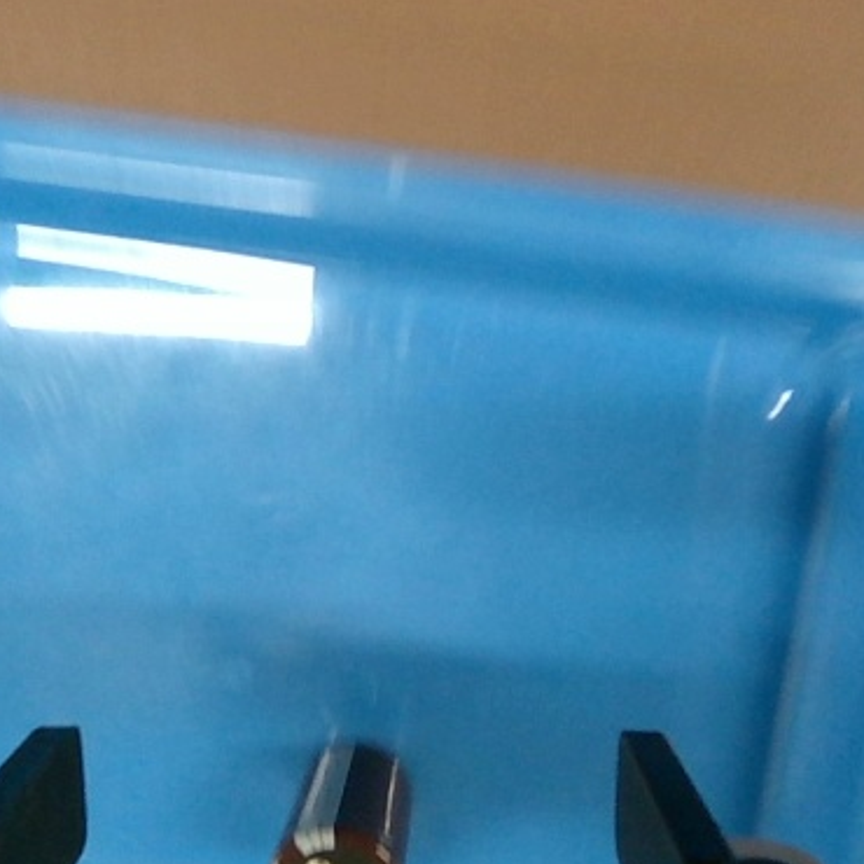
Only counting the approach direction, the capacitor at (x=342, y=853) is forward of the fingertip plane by 1.1 inches.
